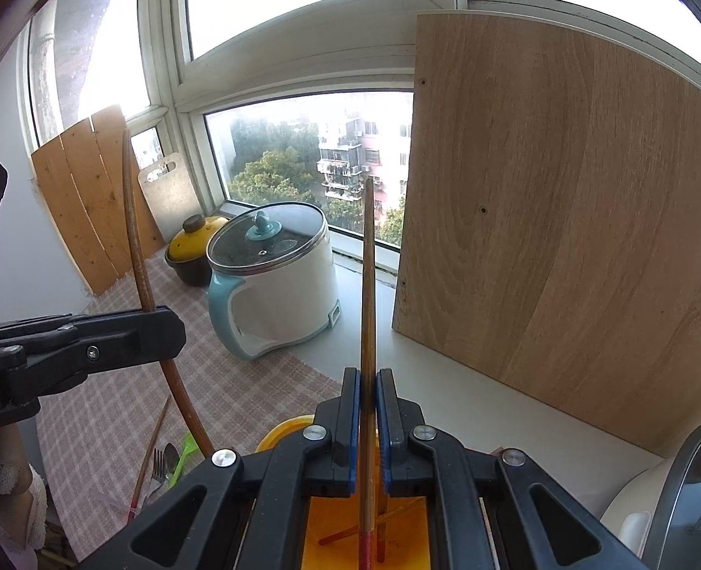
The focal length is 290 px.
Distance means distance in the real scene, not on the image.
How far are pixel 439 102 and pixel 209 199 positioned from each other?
2.442ft

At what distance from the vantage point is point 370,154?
0.447 meters

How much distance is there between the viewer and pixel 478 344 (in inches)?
13.12

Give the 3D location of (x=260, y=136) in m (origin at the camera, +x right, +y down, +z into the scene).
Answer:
(-0.204, -0.336, 0.572)

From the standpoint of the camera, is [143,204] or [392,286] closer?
[392,286]

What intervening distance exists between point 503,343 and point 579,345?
0.095m

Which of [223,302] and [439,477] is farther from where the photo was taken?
[223,302]

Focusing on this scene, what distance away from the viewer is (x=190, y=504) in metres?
0.049

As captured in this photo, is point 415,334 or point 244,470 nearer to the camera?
point 244,470

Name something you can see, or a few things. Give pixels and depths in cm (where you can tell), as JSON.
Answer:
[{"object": "dark chopstick", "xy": [134, 236]}, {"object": "loose chopstick", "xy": [146, 461], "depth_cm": 27.1}, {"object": "yellow holder", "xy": [325, 524]}, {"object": "wooden board", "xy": [573, 217], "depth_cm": 20.1}, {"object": "green utensil", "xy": [187, 449], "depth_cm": 28.6}]

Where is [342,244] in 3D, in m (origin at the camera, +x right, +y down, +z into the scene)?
(-0.016, -0.082, 0.580)

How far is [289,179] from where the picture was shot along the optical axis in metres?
0.603

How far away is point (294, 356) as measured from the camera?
395mm

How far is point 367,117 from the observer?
40.4cm

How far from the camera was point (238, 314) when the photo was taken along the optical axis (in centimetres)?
33.4

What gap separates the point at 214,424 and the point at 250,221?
29.0cm

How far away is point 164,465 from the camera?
0.875ft

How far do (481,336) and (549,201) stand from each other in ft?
0.598
